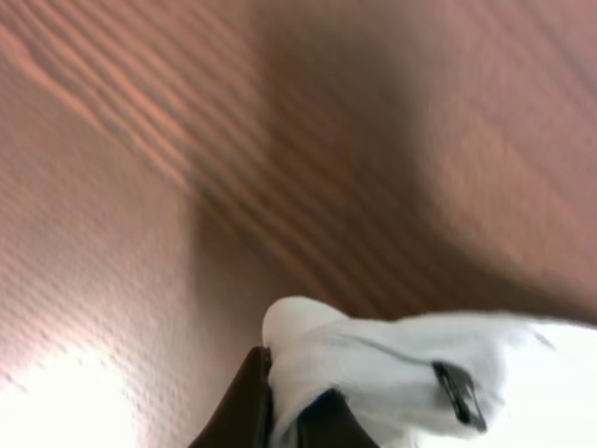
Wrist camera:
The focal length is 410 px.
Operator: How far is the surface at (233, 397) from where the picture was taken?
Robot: 69 millimetres.
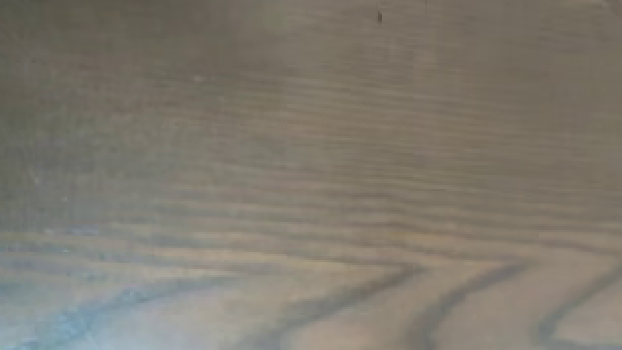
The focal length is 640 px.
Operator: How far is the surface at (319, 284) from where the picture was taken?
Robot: 341 millimetres.
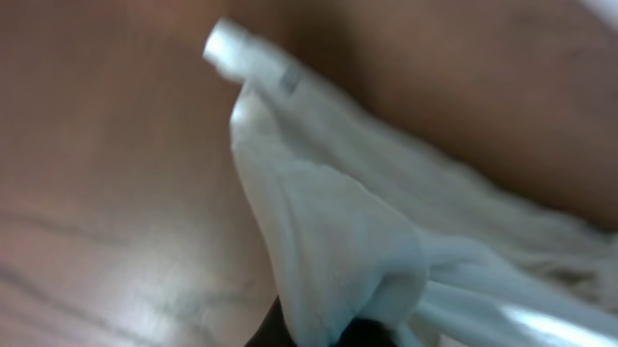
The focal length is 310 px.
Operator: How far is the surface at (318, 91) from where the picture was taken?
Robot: 324 millimetres.
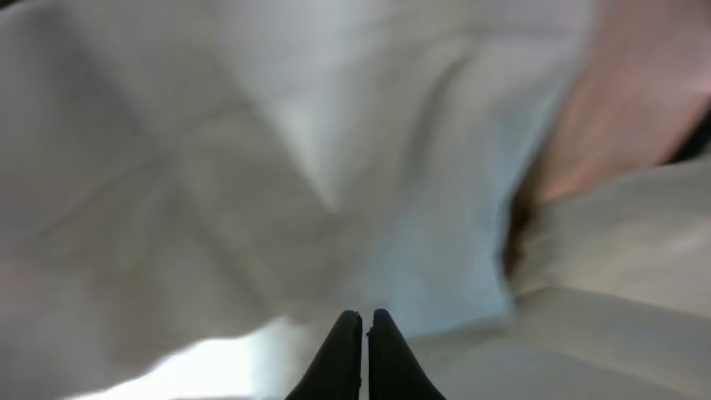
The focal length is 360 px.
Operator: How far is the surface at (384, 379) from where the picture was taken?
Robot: 62 millimetres.
